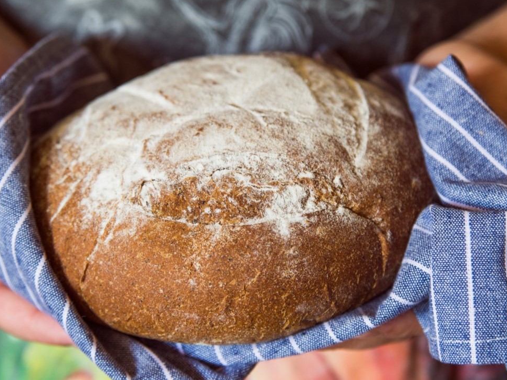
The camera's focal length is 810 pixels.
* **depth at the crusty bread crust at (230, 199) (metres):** 0.444
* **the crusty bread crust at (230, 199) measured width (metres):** 0.220
